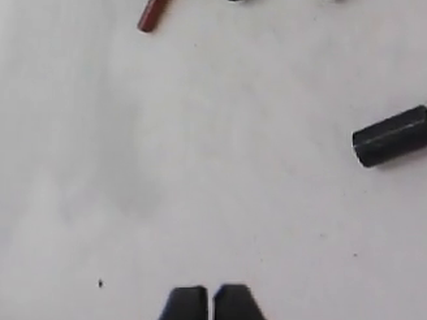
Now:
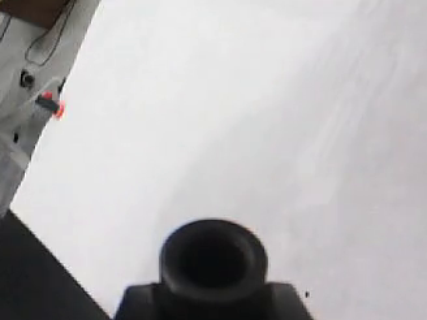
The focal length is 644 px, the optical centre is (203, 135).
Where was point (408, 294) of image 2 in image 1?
[194, 240]
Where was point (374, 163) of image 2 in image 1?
[125, 121]
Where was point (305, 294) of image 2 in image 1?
[102, 279]
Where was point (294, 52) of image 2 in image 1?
[15, 33]
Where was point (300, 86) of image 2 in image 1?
[31, 67]
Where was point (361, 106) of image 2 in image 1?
[95, 67]
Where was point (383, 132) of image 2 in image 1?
[124, 87]
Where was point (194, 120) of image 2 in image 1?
out of view
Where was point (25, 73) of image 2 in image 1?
out of view
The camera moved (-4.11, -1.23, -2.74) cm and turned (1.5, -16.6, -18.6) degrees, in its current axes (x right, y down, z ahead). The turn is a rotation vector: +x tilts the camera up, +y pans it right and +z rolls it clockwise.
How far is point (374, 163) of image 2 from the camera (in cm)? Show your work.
Same point in image 1: (125, 121)
Lens distortion: small
Corrected for the turn = (125, 121) rotated by (-1.5, 16.6, 18.6) degrees = (316, 144)
Parallax in x = 316 - 374 = -58 px
Pixels from centre = 316 - 203 = 113 px
Depth = (focal length × move right - pixels from centre × move ahead) / parallax = (644 × (-4.11) - 113 × (-2.74)) / (-58) = (-2646.84 - (-309.62)) / (-58) = -2337.22 / (-58) = 40.3 cm
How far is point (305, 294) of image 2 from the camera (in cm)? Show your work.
Same point in image 1: (102, 279)
Lens distortion: small
Corrected for the turn = (102, 279) rotated by (-1.5, 16.6, 18.6) degrees = (243, 285)
Parallax in x = 243 - 305 = -62 px
Pixels from centre = 243 - 203 = 40 px
Depth = (focal length × move right - pixels from centre × move ahead) / parallax = (644 × (-4.11) - 40 × (-2.74)) / (-62) = (-2646.84 - (-109.6)) / (-62) = -2537.24 / (-62) = 40.9 cm
